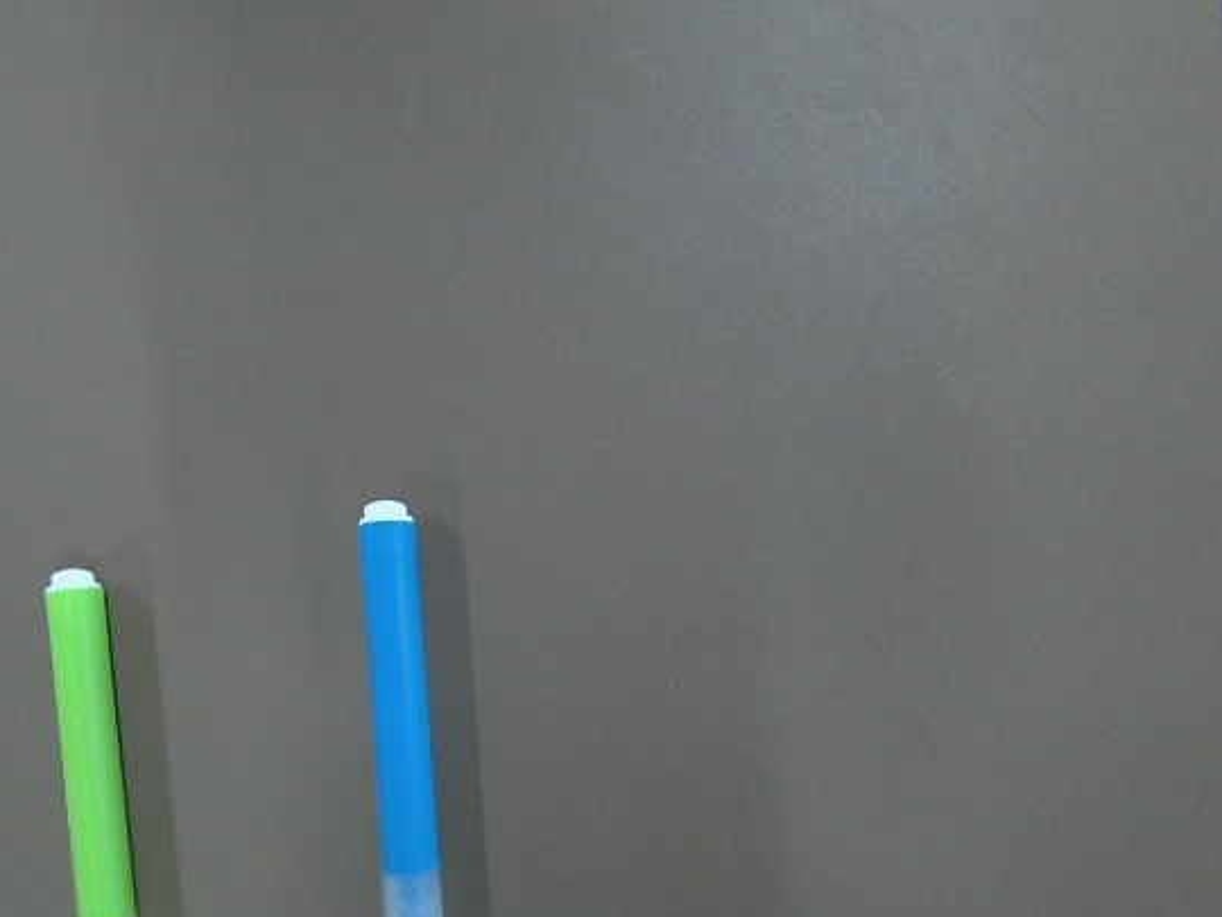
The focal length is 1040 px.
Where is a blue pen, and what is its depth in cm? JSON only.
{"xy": [385, 530], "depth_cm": 28.0}
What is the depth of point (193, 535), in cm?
30.4
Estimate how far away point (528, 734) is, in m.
0.282
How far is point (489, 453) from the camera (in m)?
0.292
